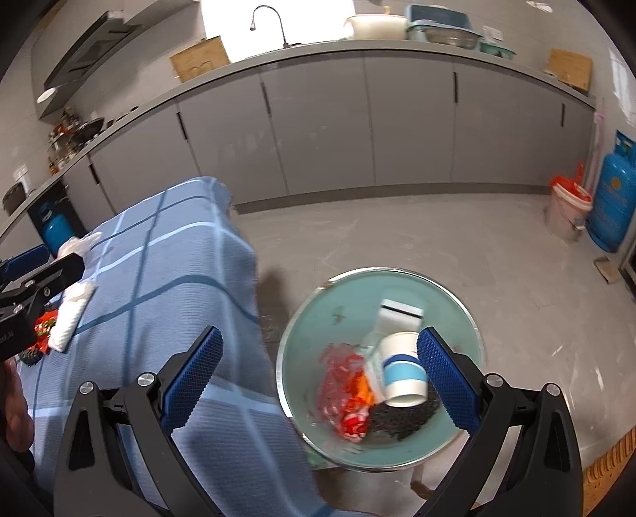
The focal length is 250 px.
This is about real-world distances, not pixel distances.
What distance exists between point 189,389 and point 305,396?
0.762 feet

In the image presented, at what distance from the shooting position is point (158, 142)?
0.939 metres

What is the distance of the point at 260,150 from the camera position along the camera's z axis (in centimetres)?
101.2

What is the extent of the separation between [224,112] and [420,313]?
3.521 ft

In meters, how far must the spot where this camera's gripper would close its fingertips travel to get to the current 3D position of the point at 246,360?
0.090

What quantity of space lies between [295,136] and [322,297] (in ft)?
2.983

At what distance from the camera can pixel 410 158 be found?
1.009m

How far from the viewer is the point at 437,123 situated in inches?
34.31

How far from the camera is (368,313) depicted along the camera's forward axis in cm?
33.7

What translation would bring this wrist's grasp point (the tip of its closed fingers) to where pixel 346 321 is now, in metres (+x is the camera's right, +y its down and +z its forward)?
(0.038, 0.046, 0.206)

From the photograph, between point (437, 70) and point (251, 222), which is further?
point (251, 222)

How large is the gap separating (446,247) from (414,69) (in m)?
0.750

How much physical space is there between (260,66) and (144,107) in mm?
614

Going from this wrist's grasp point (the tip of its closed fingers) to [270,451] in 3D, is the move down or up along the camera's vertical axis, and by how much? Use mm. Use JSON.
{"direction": "down", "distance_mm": 89}

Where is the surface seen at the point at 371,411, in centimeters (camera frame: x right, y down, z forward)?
(6.8, 19.2, 26.9)

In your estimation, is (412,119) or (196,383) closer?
(196,383)

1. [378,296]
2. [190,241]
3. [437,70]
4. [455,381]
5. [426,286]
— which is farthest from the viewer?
[437,70]

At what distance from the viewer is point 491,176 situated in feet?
3.305

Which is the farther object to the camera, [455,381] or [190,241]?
[190,241]

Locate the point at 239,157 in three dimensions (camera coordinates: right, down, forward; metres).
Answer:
(-0.367, -0.487, 1.031)

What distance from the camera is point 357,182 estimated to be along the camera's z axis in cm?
111.4

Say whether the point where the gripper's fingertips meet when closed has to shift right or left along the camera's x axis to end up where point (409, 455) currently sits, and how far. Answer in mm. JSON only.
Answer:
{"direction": "right", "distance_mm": 86}

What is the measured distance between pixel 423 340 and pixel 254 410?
0.127 m

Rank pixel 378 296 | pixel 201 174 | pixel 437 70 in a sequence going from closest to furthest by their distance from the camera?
pixel 378 296 → pixel 437 70 → pixel 201 174

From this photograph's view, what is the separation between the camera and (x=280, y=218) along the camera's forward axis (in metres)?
1.190

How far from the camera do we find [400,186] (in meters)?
1.114

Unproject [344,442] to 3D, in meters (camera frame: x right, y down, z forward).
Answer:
(0.031, 0.213, 0.232)
